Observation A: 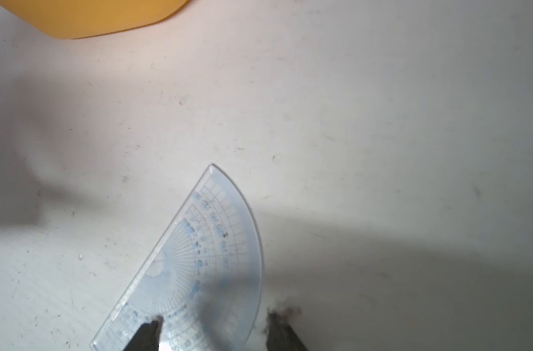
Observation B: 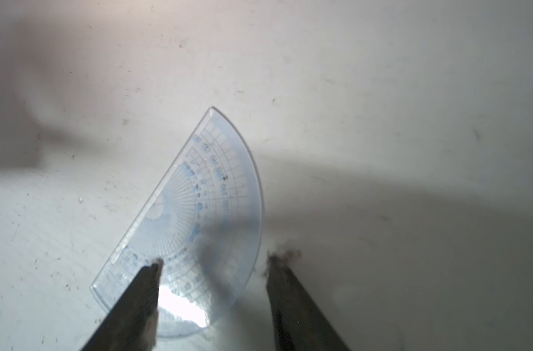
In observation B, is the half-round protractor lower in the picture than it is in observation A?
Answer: No.
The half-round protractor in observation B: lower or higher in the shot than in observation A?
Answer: Higher.
